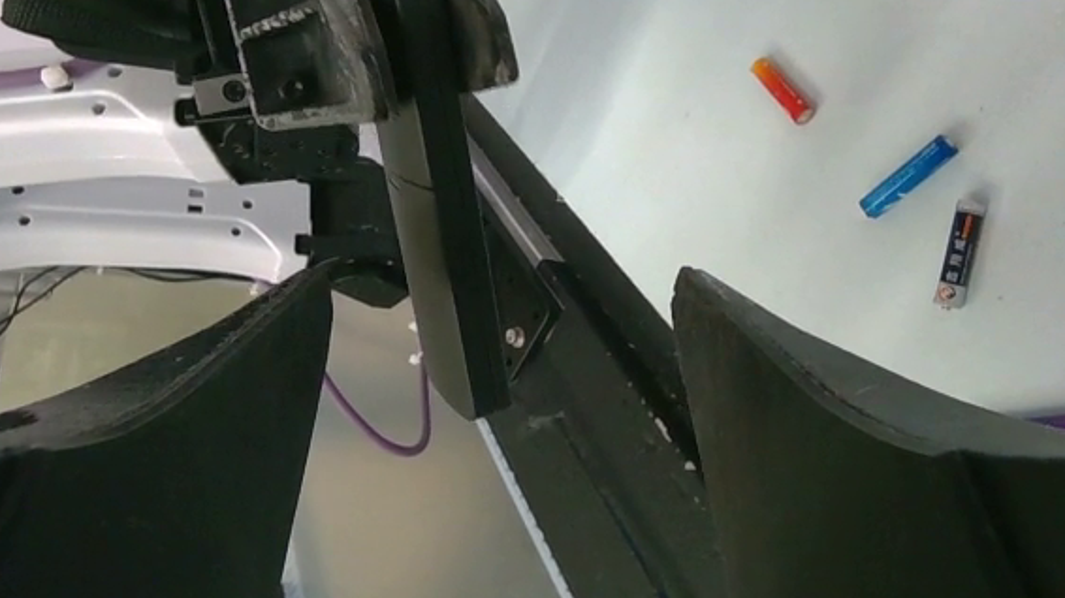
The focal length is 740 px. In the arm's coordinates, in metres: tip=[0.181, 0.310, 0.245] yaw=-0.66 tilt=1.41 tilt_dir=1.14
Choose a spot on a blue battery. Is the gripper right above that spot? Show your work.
Blue battery: pixel (939, 151)
Where the gripper would land: (501, 281)
Offset right in the picture ≈ 0.004 m
Offset up in the picture ≈ 0.090 m
Picture right, in the arm's axes = (cos(yaw), sin(yaw)) = (cos(-0.66), sin(-0.66)) = (0.790, -0.613)
Picture up, in the arm's axes = (-sin(yaw), cos(yaw)) = (0.613, 0.790)
Move = offset right * picture right + offset up * picture up = 0.004 * (0.790, -0.613) + 0.090 * (0.613, 0.790) = (0.058, 0.069) m
Goal = tip + move = (0.181, 0.310) + (0.058, 0.069) = (0.239, 0.379) m
Distance to move = sqrt(0.058^2 + 0.069^2) = 0.090 m
Lined up (within 0.02 m)? 0.090 >= 0.02, so no
